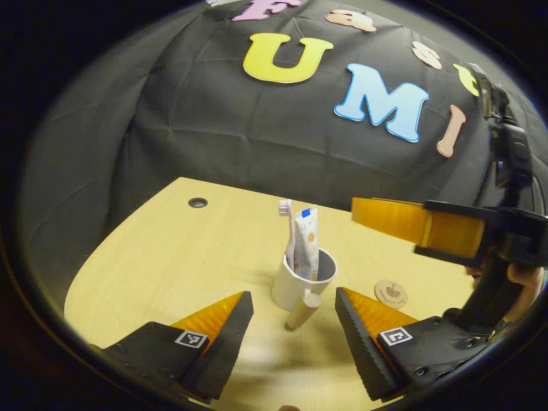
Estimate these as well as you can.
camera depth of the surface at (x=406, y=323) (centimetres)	6.2
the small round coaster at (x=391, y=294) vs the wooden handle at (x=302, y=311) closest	wooden handle
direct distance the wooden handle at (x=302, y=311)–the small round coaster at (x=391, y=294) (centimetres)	27.4
